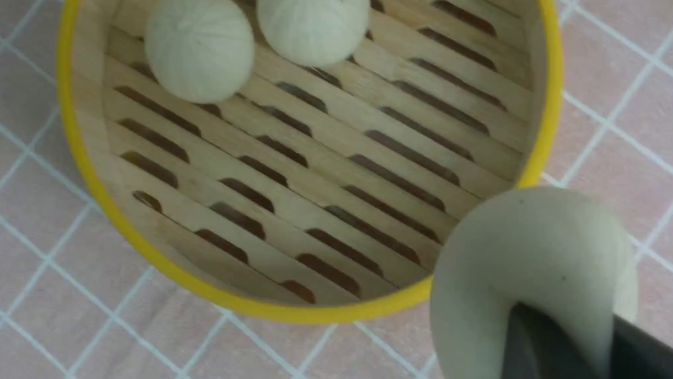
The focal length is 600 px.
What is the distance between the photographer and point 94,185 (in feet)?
0.86

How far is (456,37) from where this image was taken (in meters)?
0.30

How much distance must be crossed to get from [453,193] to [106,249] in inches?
7.45

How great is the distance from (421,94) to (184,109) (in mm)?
120

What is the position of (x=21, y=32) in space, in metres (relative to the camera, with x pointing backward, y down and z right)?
(-0.347, -0.091, -0.183)

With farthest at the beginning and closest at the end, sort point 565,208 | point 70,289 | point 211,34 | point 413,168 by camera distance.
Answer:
point 70,289 → point 413,168 → point 211,34 → point 565,208

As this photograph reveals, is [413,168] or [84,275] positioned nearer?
[413,168]

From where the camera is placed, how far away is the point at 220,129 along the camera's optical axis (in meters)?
0.30

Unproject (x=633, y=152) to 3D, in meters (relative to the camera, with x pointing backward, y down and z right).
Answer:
(-0.311, -0.019, 0.151)

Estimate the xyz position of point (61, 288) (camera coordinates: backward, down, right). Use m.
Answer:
(-0.326, 0.055, -0.152)

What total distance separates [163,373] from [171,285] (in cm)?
4.7

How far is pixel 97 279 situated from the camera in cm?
32.5

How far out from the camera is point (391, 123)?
0.30 meters

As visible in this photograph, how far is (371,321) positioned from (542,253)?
22.1 cm

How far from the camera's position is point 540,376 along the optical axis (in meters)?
0.09

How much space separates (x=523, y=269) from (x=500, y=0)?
8.32 inches

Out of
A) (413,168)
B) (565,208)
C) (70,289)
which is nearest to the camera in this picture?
(565,208)

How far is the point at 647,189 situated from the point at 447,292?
0.23m

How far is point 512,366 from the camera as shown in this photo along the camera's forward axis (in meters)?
0.10

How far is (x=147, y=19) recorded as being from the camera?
299 mm

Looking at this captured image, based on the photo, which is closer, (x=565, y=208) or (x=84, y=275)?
(x=565, y=208)

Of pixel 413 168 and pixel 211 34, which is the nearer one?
pixel 211 34

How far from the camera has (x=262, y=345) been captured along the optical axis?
0.31 meters
